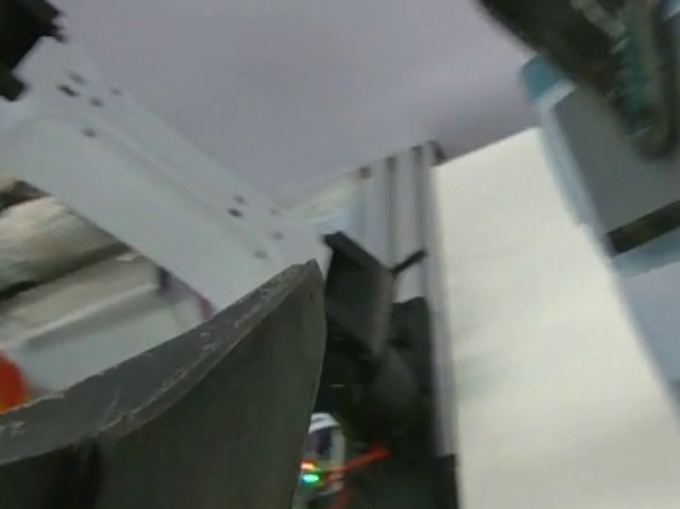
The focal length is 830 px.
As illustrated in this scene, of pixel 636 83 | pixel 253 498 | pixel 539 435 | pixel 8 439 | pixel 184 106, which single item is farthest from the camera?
pixel 184 106

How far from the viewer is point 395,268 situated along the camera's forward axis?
0.69 meters

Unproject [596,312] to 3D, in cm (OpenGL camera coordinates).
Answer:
(18.4, -4.3, -57.6)

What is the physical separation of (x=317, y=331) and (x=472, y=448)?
44.1 centimetres

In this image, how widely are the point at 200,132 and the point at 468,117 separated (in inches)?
10.21

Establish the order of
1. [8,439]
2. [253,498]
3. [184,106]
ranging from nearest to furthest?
[8,439] < [253,498] < [184,106]

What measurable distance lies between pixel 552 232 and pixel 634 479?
0.23 m

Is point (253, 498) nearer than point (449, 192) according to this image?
Yes

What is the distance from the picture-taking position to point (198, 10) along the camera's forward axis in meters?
0.75

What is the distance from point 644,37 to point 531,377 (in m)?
0.39

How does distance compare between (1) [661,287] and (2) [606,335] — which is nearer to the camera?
(1) [661,287]

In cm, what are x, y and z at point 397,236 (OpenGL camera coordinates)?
(5.4, 1.6, -74.6)

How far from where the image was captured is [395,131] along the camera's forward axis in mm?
824

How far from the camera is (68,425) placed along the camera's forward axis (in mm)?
86

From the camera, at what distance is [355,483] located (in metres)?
0.58

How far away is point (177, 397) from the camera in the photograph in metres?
0.09

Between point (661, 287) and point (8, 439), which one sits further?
point (661, 287)

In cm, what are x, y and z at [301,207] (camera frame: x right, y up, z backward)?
(-3.4, 4.8, -86.3)

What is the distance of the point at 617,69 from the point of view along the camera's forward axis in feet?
0.74

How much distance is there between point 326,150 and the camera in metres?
0.85

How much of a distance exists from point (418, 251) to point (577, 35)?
485 millimetres

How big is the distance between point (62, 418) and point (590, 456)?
468mm

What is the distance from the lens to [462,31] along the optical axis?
0.74 m
